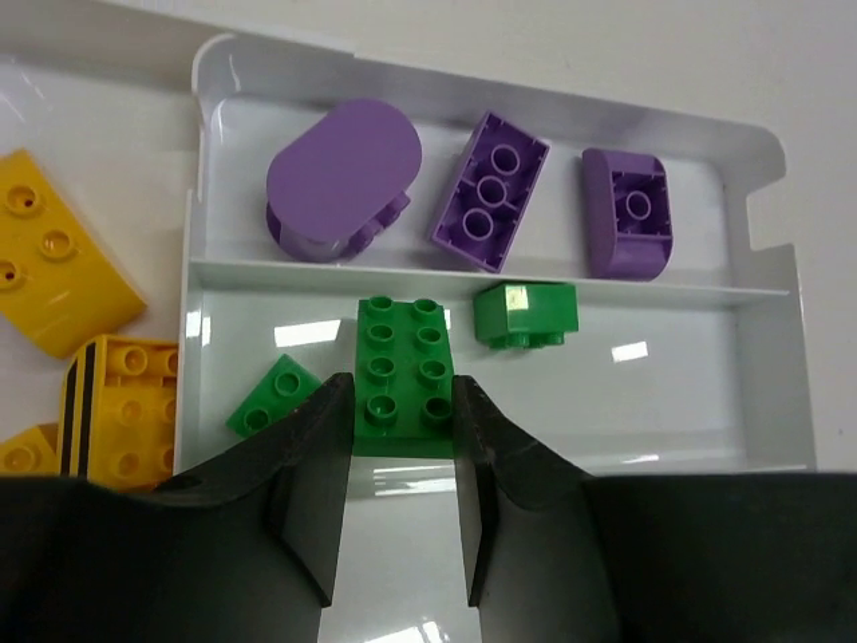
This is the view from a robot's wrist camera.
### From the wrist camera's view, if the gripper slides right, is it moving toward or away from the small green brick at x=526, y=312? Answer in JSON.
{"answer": "toward"}

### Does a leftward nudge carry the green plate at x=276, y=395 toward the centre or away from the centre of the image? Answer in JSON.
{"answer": "away from the centre"}

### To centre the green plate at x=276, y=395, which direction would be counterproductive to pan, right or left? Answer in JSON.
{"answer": "right"}

